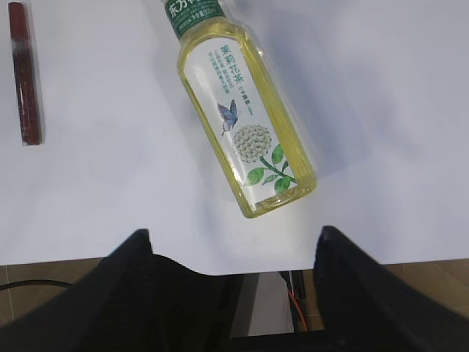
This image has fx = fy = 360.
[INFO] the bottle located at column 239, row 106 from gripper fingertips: 139mm
